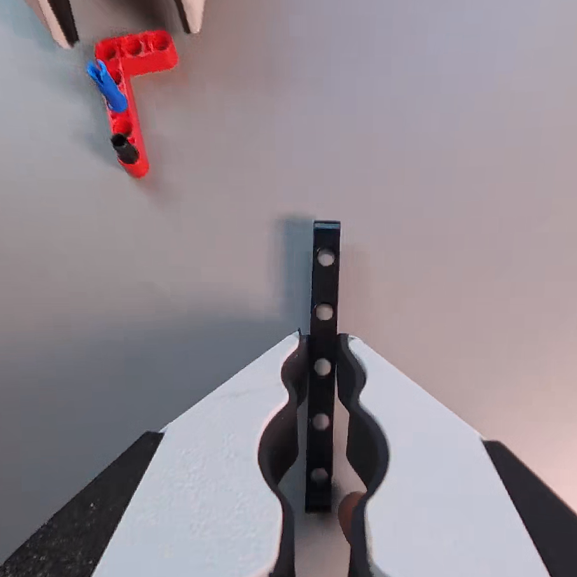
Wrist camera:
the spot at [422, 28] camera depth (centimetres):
18.2
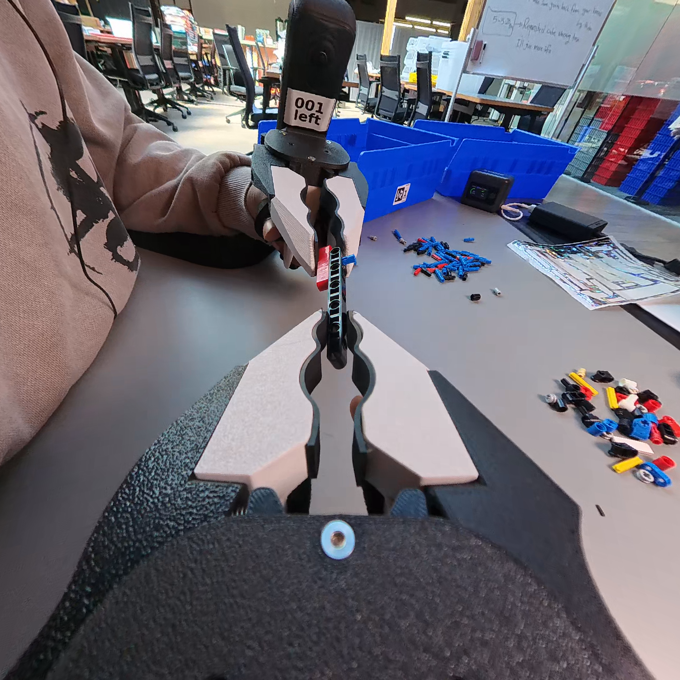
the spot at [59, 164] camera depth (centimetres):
20.6
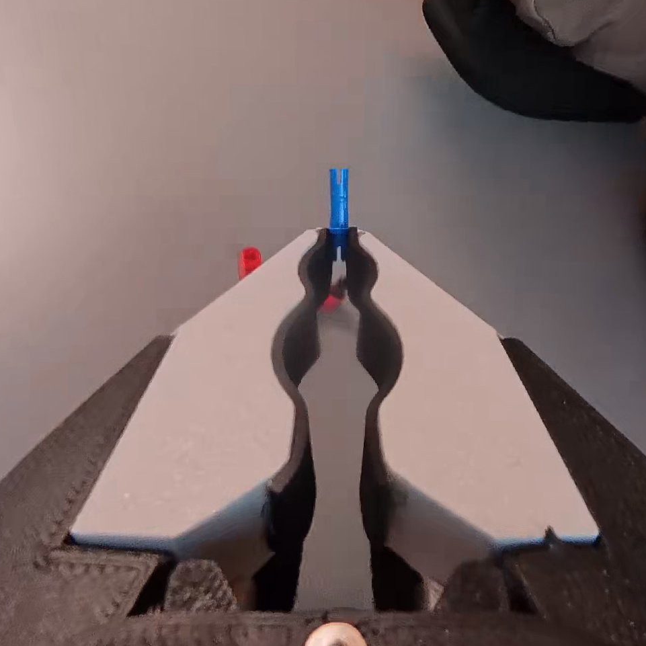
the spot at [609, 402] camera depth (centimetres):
24.3
